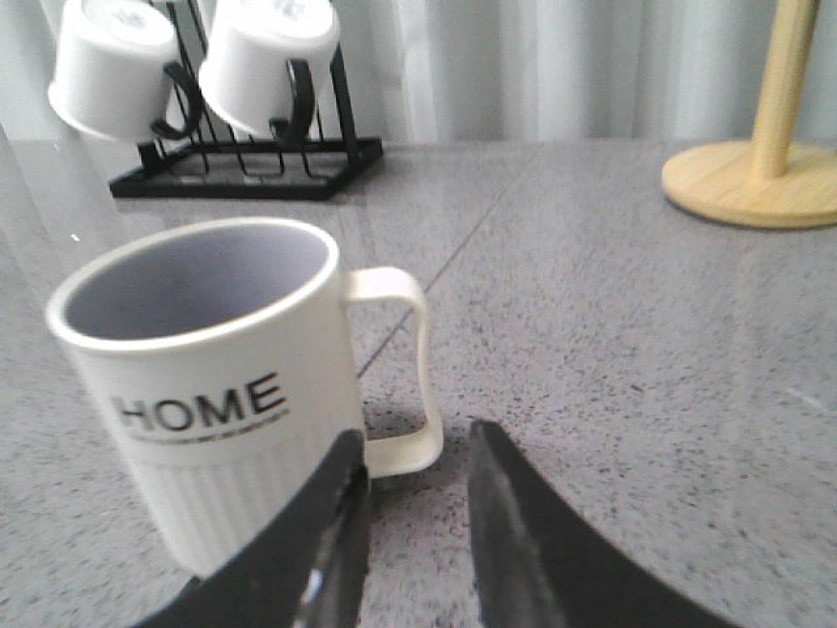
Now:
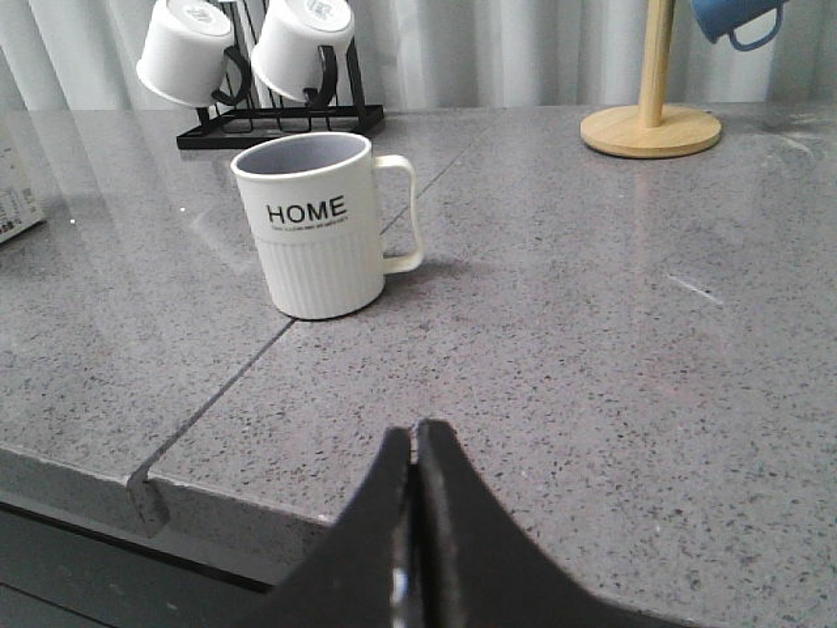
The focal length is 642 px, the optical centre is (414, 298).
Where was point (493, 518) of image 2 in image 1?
on the gripper
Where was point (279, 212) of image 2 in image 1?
[140, 411]
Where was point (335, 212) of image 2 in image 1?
[260, 406]
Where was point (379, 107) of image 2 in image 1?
[377, 141]
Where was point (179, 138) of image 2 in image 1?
[113, 185]
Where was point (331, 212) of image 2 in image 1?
[251, 407]
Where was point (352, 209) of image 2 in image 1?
[298, 392]
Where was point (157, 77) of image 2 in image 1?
[75, 106]
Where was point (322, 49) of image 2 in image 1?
[292, 65]
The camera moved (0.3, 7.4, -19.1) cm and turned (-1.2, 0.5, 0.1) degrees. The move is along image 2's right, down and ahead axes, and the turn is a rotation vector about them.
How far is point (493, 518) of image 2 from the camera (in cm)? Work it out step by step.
In image 1: it moves with the camera, so can't triangulate
Depth by eye ≈ 8.2 cm
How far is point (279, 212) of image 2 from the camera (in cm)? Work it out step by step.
In image 1: (140, 411)
Lens distortion: small
With the camera's turn undone = (140, 411) rotated by (1.2, -0.5, -0.1) degrees = (135, 398)
Shift in y = 398 − 212 = 186 px
Pixels from centre = 398 − 298 = 100 px
Depth = (focal length × move down − pixels from centre × move ahead) / shift = (642 × 7.4 − 100 × (-19.1)) / 186 = (4750.8 − (-1910)) / 186 = 6660.8 / 186 = 35.8 cm
